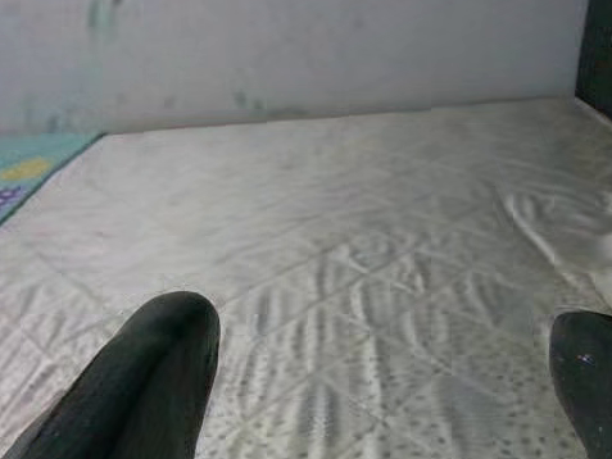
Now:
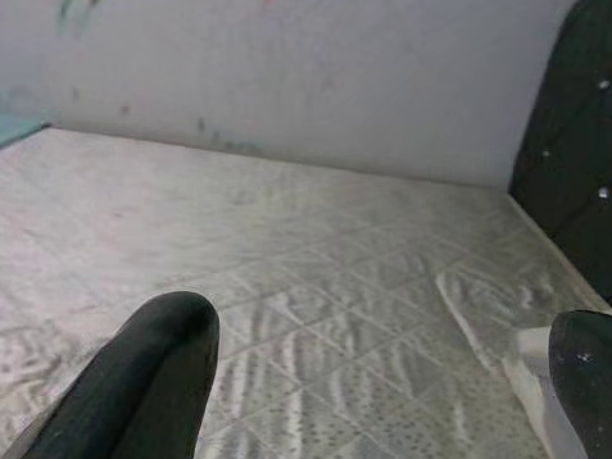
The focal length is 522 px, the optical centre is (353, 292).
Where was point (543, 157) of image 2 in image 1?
[611, 45]
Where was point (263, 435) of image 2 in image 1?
[341, 385]
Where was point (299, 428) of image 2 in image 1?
[376, 374]
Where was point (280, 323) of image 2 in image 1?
[345, 275]
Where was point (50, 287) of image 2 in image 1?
[124, 280]
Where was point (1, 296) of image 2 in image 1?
[84, 295]
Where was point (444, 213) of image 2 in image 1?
[505, 133]
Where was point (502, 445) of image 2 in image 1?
hidden
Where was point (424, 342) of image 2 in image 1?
[499, 269]
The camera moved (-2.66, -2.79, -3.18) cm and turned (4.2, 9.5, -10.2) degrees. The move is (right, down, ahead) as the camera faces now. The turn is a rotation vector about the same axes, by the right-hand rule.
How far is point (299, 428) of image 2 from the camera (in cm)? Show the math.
In image 1: (376, 374)
Lens distortion: small
With the camera's turn undone = (376, 374) rotated by (-4.2, -9.5, 10.2) degrees = (270, 410)
Disparity in x = 270 − 299 = -29 px
Pixels from centre = 270 − 353 = -83 px
Depth = (focal length × move right − pixels from centre × move ahead) / disparity = (522 × (-2.66) − (-83) × (-3.18)) / (-29) = (-1388.52 − 263.94) / (-29) = -1652.46 / (-29) = 57.0 cm
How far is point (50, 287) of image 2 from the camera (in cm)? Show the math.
In image 1: (124, 280)
Lens distortion: small
With the camera's turn undone = (124, 280) rotated by (-4.2, -9.5, 10.2) degrees = (16, 267)
Disparity in x = 16 − 50 = -34 px
Pixels from centre = 16 − 353 = -337 px
Depth = (focal length × move right − pixels from centre × move ahead) / disparity = (522 × (-2.66) − (-337) × (-3.18)) / (-34) = (-1388.52 − 1071.66) / (-34) = -2460.18 / (-34) = 72.4 cm
